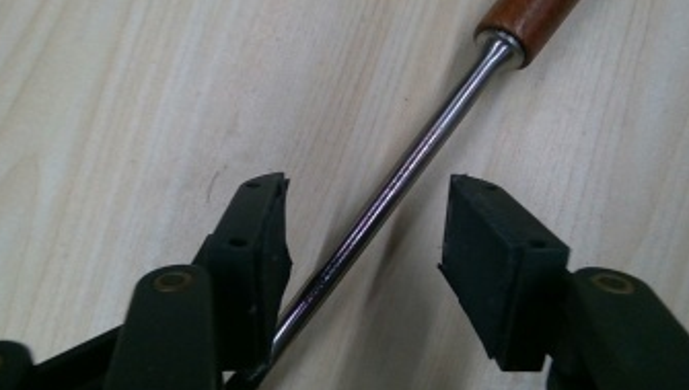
What's the z-distance of the spot at [17, 163] from the camera in mm?
136
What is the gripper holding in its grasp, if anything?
Nothing; it is open
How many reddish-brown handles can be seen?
There is one reddish-brown handle.
Could you estimate how far the shaft at [395, 185] is from the camera in mm?
124
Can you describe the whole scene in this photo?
A tool with a shiny metal shaft and a reddish-brown handle lies diagonally on a pale wood-grain surface. The dark jaws of a gripper reach in from the bottom of the view, one on each side of the shaft.
So is the reddish-brown wooden handle at [541, 1] further from the camera than 300 mm, would you say? Reply YES or NO.
NO.
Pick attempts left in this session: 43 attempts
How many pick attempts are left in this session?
There are 43 attempts left.
